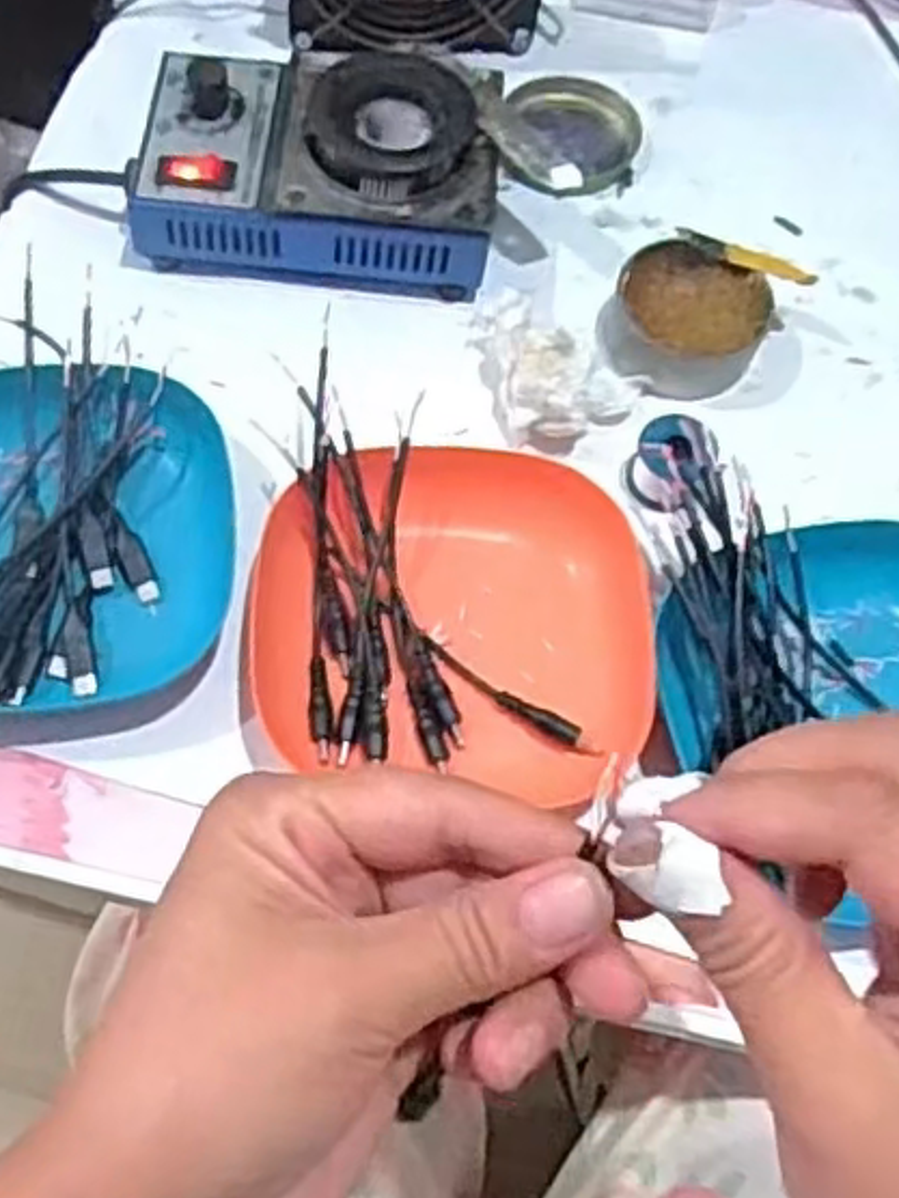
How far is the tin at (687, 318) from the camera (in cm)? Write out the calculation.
Edge pixels: (618, 272), (766, 338)
Real span ≈ 6.8 cm
Span in pixels = sqrt((766 - 618)^2 + (338 - 272)^2) = 162 px
Focal length ≈ 1230 px
Depth = focal length * real span / span in pixels = 1230 * 6.8 / 162 = 51.6 cm
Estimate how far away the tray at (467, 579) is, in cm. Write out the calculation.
Edge pixels: (243, 628), (652, 628)
Real span ≈ 15.1 cm
Span in pixels = 652 - 243 = 409 px
Depth = focal length * real span / span in pixels = 1230 * 15.1 / 409 = 45.4 cm
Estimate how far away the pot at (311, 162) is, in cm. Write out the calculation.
Edge pixels: (139, 147), (497, 186)
Real span ≈ 15.6 cm
Span in pixels = sqrt((497 - 139)^2 + (186 - 147)^2) = 360 px
Depth = focal length * real span / span in pixels = 1230 * 15.6 / 360 = 53.3 cm
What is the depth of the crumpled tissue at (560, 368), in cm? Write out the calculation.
Edge pixels: (484, 301), (612, 426)
Real span ≈ 7.3 cm
Span in pixels = sqrt((612 - 484)^2 + (426 - 301)^2) = 179 px
Depth = focal length * real span / span in pixels = 1230 * 7.3 / 179 = 50.2 cm
